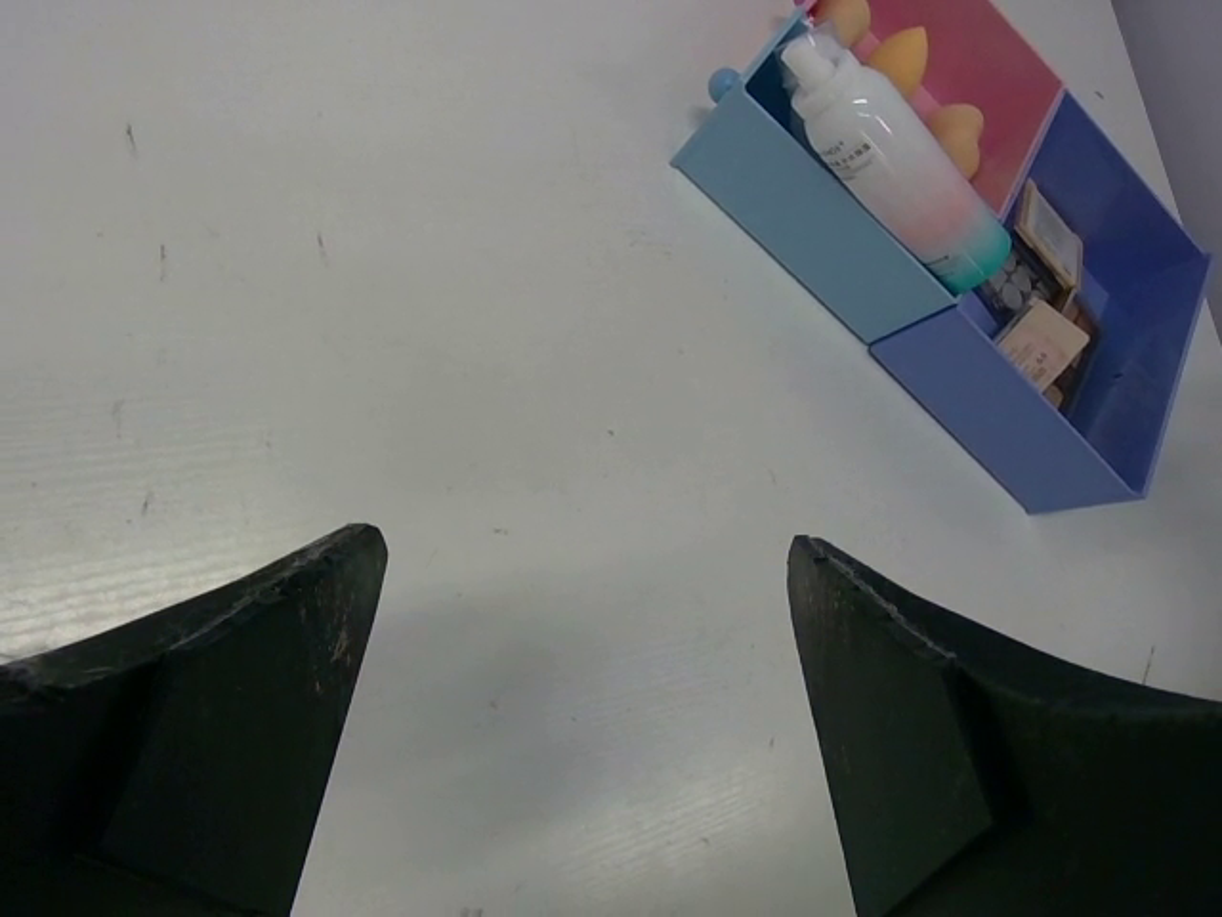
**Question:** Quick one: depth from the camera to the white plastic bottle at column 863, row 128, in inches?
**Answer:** about 13.8 in

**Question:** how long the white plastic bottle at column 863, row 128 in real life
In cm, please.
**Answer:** about 15.7 cm

